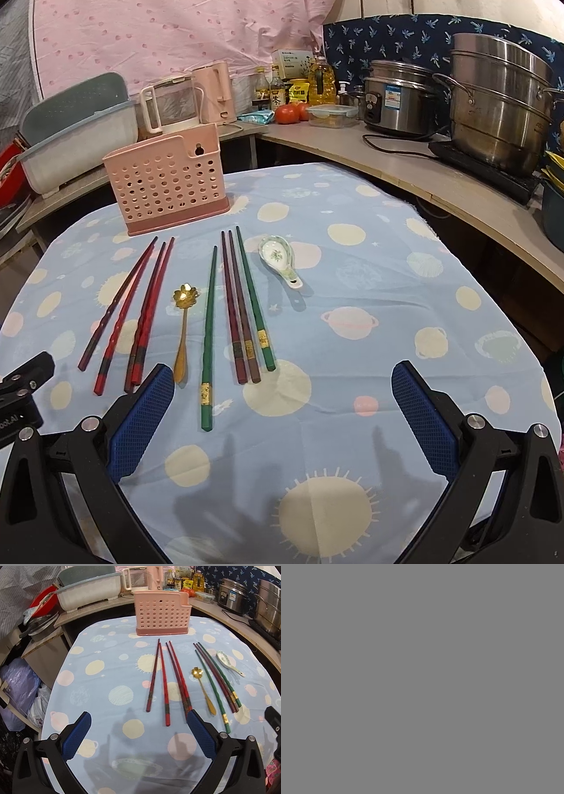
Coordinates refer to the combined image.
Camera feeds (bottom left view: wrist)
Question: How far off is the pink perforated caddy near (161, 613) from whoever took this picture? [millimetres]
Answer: 310 mm

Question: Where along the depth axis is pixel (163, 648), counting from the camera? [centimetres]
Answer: 31.6 cm

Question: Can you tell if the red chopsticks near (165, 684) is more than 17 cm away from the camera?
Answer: Yes

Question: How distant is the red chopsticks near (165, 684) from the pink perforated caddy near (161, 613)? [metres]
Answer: 0.227 m

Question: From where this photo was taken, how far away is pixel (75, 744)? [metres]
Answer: 0.073 m

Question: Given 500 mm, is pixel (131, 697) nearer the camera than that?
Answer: Yes

